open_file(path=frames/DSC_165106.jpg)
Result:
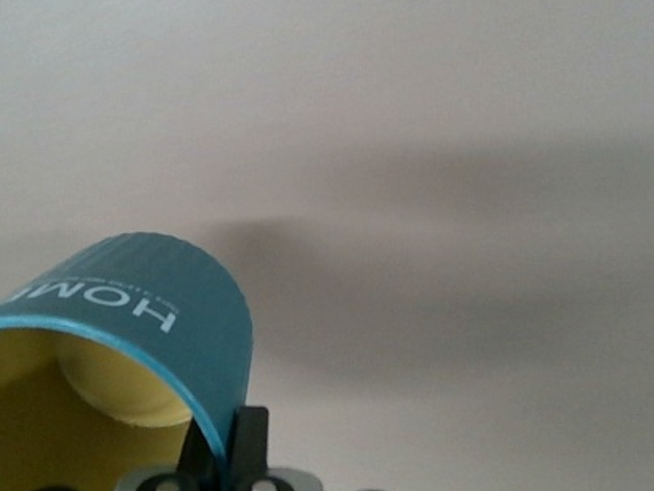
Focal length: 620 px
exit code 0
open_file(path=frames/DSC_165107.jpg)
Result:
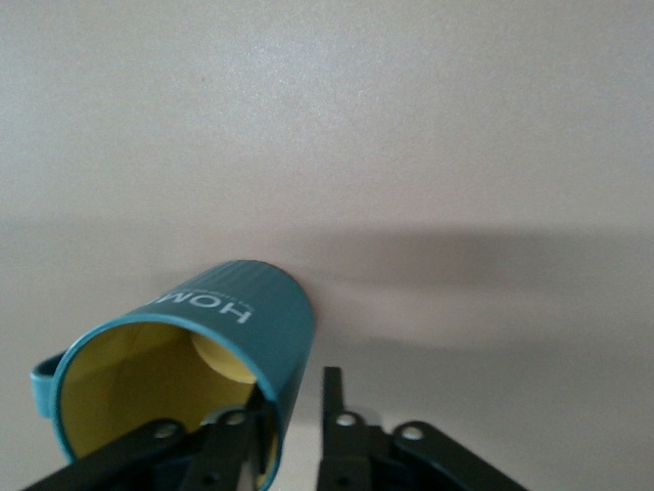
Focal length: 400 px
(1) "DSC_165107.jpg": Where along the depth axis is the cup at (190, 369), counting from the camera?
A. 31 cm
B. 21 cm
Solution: B. 21 cm
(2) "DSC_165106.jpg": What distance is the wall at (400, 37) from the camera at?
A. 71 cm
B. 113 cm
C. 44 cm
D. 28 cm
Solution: D. 28 cm
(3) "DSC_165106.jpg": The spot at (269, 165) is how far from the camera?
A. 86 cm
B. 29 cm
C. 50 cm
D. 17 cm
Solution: B. 29 cm
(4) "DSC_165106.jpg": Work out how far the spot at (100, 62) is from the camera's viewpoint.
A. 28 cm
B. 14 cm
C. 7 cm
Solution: A. 28 cm
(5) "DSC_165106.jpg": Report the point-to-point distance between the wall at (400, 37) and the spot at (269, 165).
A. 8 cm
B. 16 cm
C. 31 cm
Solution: A. 8 cm
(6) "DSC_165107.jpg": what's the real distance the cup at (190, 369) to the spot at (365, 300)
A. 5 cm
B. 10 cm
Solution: B. 10 cm
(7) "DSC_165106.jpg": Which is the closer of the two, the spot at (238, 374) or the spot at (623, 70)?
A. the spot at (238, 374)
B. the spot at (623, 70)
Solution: A. the spot at (238, 374)
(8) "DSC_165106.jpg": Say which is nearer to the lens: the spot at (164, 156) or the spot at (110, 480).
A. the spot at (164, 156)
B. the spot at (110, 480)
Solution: B. the spot at (110, 480)
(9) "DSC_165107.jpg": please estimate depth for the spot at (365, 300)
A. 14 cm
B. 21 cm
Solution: B. 21 cm
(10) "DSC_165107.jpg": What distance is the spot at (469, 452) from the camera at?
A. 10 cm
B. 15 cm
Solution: A. 10 cm
